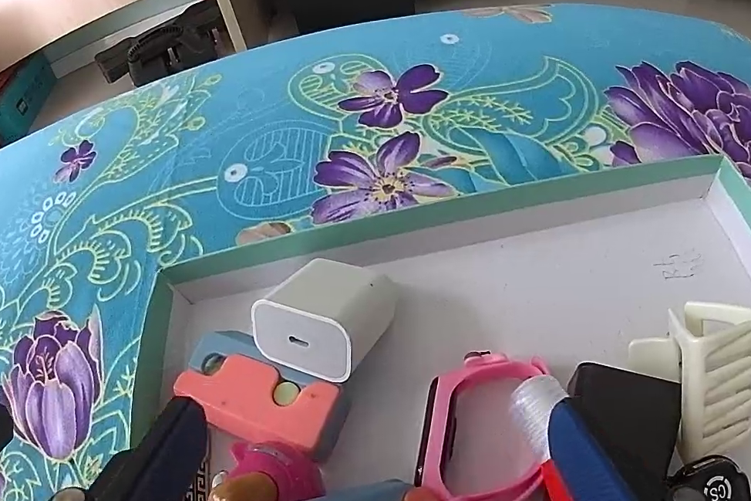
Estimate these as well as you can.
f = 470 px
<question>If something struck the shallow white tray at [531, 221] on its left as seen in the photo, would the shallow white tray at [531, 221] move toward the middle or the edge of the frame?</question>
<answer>The edge</answer>
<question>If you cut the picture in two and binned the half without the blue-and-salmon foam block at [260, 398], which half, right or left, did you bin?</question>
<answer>Right</answer>
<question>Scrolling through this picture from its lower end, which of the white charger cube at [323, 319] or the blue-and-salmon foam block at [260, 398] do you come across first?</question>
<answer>The blue-and-salmon foam block</answer>
